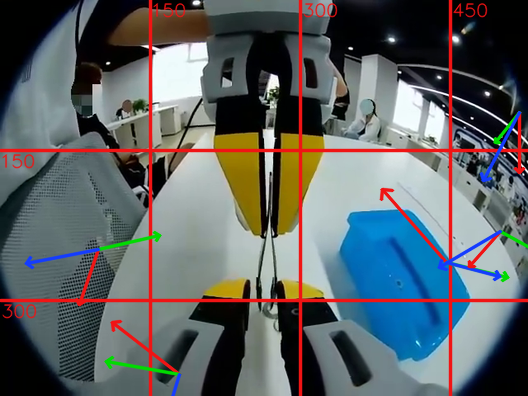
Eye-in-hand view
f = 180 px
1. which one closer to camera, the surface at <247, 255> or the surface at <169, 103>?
the surface at <247, 255>
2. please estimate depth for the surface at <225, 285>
9.0 cm
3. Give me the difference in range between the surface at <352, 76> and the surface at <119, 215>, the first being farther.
308.4 cm
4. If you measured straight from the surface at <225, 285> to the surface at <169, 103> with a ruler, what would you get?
504.9 cm
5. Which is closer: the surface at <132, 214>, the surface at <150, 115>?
the surface at <132, 214>
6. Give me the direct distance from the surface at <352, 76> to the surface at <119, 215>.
516.3 cm
